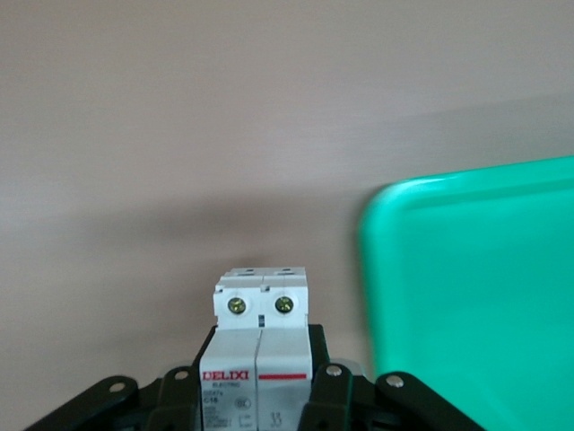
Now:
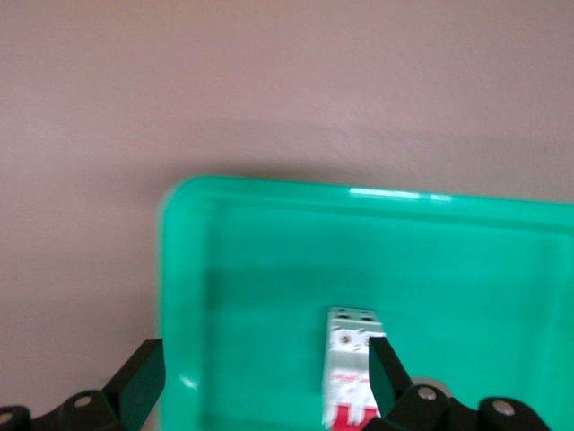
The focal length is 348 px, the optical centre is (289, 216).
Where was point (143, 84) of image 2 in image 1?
[298, 102]
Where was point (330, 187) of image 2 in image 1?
[548, 165]
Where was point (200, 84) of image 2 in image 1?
[363, 89]
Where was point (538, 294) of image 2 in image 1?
out of view
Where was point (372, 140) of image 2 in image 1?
[558, 111]
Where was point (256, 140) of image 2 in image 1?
[434, 137]
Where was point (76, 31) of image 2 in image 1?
[215, 60]
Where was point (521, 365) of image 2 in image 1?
out of view
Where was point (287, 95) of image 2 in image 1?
[459, 83]
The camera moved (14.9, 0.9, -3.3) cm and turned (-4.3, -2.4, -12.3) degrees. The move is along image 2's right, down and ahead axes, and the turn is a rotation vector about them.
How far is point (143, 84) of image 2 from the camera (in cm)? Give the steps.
Match in image 1: (298, 102)
Lens distortion: small
Without the rotation = (298, 102) rotated by (4.3, 2.4, 12.3) degrees = (341, 78)
Parallax in x = 341 - 143 = 198 px
Pixels from centre = 341 - 289 = 52 px
Depth = (focal length * move right - pixels from centre * move ahead) / parallax = (348 * 14.9 - 52 * (-3.3)) / 198 = (5185.2 - (-171.6)) / 198 = 5356.8 / 198 = 27.1 cm
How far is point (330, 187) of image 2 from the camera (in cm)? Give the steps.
Match in image 1: (548, 165)
Lens distortion: small
Without the rotation = (548, 165) rotated by (4.3, 2.4, 12.3) degrees = (582, 197)
Parallax in x = 582 - 330 = 252 px
Pixels from centre = 582 - 289 = 293 px
Depth = (focal length * move right - pixels from centre * move ahead) / parallax = (348 * 14.9 - 293 * (-3.3)) / 252 = (5185.2 - (-966.9)) / 252 = 6152.1 / 252 = 24.4 cm
